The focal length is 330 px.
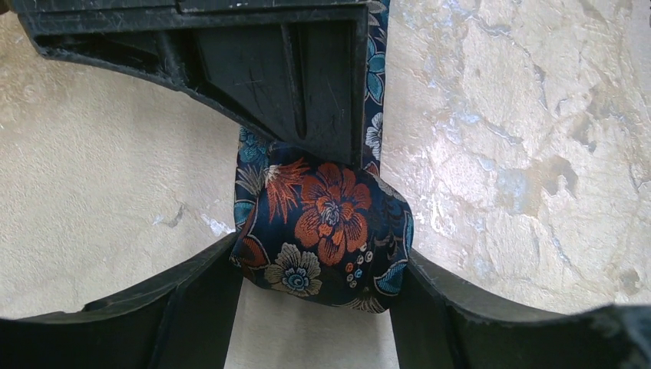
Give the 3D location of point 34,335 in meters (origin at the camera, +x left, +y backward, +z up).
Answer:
(0.039, -0.044, -0.020)

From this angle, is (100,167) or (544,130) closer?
(100,167)

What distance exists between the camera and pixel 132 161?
0.158 m

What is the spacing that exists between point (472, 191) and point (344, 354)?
103 millimetres

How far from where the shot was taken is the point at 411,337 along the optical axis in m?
0.098

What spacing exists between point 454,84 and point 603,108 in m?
0.089

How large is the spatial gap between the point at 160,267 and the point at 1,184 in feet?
0.270

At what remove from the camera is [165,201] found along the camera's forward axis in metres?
0.157

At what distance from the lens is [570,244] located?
17.3 centimetres

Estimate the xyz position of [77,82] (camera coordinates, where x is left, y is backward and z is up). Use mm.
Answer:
(124, -161, 50)

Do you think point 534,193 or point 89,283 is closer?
point 89,283

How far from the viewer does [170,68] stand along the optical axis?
0.106 metres

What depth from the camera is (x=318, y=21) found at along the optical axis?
0.317 feet

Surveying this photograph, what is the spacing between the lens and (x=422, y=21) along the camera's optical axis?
0.183 metres

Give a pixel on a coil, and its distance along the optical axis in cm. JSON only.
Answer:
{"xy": [326, 227], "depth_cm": 10.5}

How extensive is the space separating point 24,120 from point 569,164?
27.8 cm

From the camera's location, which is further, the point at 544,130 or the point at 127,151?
the point at 544,130

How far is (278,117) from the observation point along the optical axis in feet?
0.398
